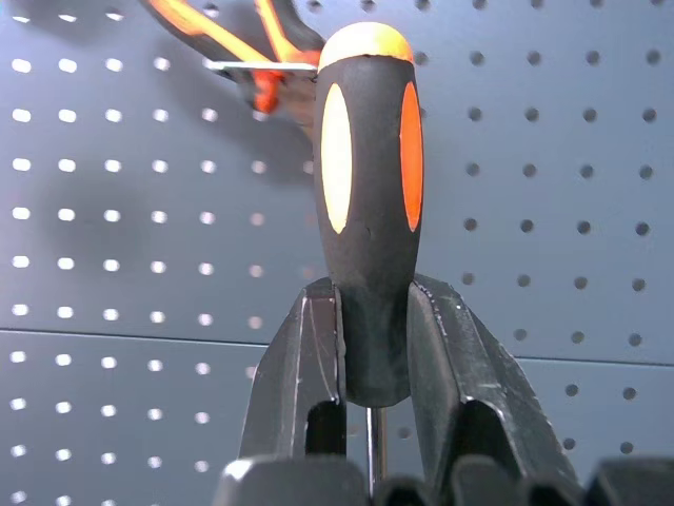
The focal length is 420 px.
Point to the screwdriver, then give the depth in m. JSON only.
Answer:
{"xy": [370, 199], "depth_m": 0.085}

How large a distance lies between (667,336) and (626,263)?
45mm

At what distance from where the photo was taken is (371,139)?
0.275 ft

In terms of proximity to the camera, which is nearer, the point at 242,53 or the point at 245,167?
the point at 242,53

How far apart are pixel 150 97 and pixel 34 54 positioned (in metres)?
0.06

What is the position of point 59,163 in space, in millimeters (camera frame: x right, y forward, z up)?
(-139, 206, 46)

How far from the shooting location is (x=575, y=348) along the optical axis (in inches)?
8.50

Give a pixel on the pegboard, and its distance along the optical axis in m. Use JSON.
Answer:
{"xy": [126, 211], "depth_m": 0.207}

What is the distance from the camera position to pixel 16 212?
0.694 ft

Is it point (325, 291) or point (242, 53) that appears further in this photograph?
point (242, 53)

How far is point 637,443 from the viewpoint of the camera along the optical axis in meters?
0.22

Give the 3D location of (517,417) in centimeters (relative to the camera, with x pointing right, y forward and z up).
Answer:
(2.7, 6.1, -2.4)

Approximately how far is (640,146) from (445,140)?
94 mm

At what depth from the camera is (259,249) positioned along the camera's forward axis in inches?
8.17

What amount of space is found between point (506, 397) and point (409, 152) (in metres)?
0.05

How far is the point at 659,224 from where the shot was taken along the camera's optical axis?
20.3 cm

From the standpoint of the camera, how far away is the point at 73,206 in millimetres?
209

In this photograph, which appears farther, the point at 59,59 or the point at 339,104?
the point at 59,59

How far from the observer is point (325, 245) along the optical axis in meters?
0.09
